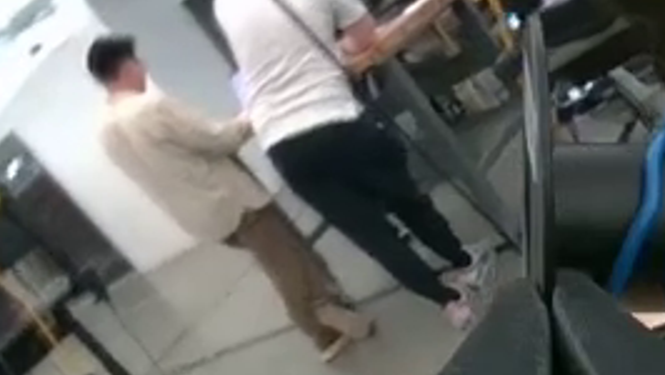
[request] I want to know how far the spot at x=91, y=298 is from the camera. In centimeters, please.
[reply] 291.2 centimeters
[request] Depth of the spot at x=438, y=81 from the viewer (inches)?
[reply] 134.7 inches
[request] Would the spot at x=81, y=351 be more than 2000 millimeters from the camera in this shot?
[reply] yes
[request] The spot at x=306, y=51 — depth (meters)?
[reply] 2.794 meters
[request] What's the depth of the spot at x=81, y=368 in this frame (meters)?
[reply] 2.866 meters
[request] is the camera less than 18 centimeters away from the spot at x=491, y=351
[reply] yes
